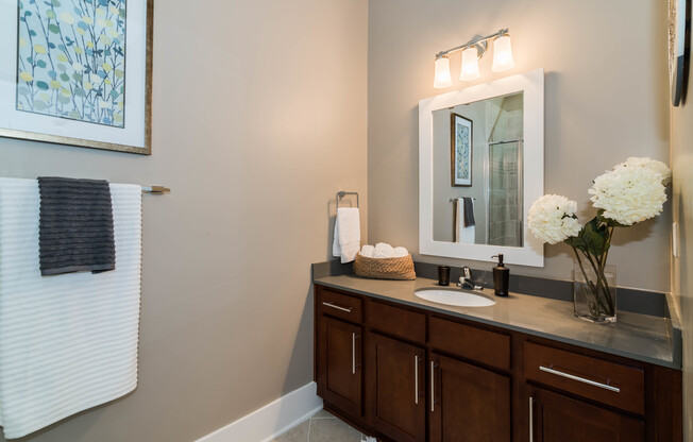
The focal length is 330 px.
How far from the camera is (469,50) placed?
1.83m

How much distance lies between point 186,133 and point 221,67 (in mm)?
393

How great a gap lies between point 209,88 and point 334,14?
3.65ft

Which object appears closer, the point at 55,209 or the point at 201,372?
the point at 55,209

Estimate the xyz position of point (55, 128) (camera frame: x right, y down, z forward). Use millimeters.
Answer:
(-1040, -333, 1170)

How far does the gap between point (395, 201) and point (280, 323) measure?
1.11 meters

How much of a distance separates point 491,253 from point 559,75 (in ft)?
3.11

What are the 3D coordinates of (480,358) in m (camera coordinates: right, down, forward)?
(0.55, 0.56, 1.33)

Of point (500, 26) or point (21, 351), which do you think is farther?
point (500, 26)

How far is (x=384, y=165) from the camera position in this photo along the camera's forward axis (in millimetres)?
2354

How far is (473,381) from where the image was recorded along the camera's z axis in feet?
4.41

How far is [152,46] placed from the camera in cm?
138

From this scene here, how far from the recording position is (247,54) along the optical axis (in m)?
1.72

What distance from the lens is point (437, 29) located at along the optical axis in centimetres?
205

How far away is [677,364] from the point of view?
3.05 feet

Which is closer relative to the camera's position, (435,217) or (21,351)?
(21,351)

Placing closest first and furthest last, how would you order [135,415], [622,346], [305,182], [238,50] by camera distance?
[622,346] < [135,415] < [238,50] < [305,182]

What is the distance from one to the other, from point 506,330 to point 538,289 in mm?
504

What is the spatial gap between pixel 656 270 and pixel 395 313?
111 cm

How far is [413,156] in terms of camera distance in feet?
7.18

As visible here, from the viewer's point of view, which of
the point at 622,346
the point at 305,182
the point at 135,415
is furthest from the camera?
the point at 305,182

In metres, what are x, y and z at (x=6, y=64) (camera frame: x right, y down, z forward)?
(-1.11, -0.51, 1.07)

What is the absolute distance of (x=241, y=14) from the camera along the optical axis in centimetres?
169
